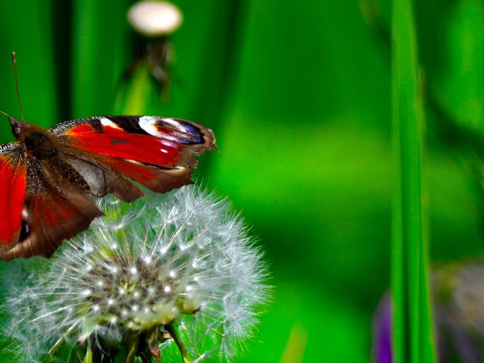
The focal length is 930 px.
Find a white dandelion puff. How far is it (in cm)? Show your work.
Position in the image: (138, 284)
Endpoints: (5, 319), (259, 255)
Span in the image = √((259 − 5)² + (319 − 255)²) = 262 px
True span ≈ 4.0 cm
Distance from the camera = focal length × true span / span in the image = 930 × 4.0 / 262 = 14.2 cm
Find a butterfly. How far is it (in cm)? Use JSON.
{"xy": [47, 187], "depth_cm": 14.6}
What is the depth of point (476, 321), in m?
0.207
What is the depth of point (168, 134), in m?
0.159
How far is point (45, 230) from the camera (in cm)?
13.5
